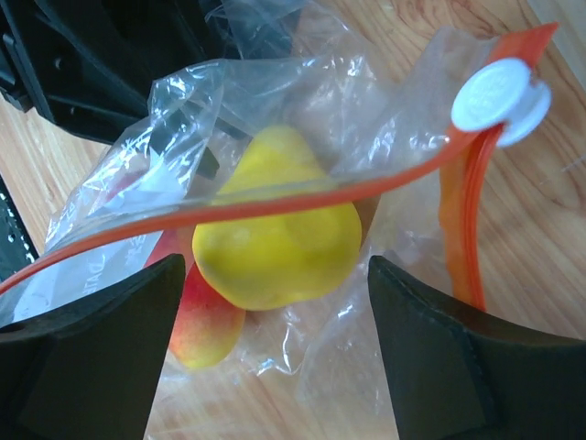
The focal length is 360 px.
Question: Tell me the distance between the camera and the surface at (86, 338). Tell me briefly.
Answer: Close to 0.079 m.

Question: Estimate the distance between the camera and the white slider at (499, 96). Tell me briefly.
Answer: Approximately 0.100 m.

Question: I want to know how far the yellow fruit at (275, 247) is from the camera. Tell me briefly.
Answer: 0.146 m, roughly.

Question: What's the distance to the surface at (238, 22) from the camera position? Tell me briefly.
Answer: Approximately 0.191 m.

Question: The surface at (154, 426) is how far from the camera? Tell me briefly.
Answer: Maybe 0.285 m.

